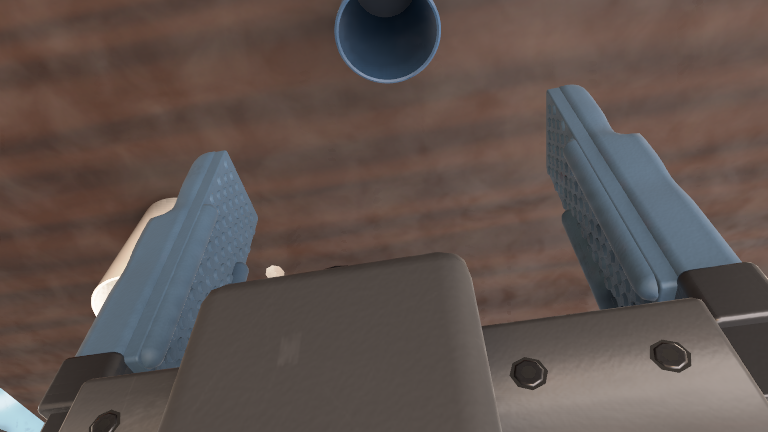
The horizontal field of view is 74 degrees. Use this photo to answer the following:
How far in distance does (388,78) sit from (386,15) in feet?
0.262

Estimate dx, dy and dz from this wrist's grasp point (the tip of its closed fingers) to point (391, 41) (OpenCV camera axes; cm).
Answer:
(0.3, -8.4, 13.9)

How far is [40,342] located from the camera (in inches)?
21.47

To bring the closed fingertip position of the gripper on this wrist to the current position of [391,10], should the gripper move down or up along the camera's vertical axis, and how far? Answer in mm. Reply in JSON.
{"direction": "up", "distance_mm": 112}

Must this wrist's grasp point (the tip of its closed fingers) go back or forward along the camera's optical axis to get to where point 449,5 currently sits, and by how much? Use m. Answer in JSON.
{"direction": "forward", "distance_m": 0.170}

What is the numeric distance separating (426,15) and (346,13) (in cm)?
4.4

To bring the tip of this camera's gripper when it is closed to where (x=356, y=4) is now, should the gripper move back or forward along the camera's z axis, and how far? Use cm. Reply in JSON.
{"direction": "forward", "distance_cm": 15.2}

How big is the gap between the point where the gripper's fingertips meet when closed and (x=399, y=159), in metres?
0.246

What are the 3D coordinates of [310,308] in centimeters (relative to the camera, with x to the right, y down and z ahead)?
(-0.8, 1.0, 5.4)

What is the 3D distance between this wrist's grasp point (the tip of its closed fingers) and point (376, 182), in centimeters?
25.9

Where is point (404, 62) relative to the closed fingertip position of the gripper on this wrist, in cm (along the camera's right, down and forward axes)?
(0.9, -6.5, 11.6)

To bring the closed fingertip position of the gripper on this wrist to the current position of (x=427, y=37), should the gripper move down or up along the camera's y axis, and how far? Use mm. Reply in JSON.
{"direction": "up", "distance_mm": 76}

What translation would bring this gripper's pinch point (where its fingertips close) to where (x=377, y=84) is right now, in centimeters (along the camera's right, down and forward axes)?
(-0.6, -7.6, 20.4)

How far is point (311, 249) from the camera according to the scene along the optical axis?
1.520 feet

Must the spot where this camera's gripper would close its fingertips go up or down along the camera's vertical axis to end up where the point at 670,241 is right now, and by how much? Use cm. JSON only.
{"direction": "down", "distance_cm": 2.2}

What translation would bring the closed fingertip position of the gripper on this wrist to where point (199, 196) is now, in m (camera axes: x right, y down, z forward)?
(-0.051, 0.012, -0.021)

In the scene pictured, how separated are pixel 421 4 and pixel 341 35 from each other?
6.4cm

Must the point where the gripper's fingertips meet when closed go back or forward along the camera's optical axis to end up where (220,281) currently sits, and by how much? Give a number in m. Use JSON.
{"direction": "back", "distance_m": 0.021}

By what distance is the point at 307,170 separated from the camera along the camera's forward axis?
0.407 metres

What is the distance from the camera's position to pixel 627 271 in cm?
9.2
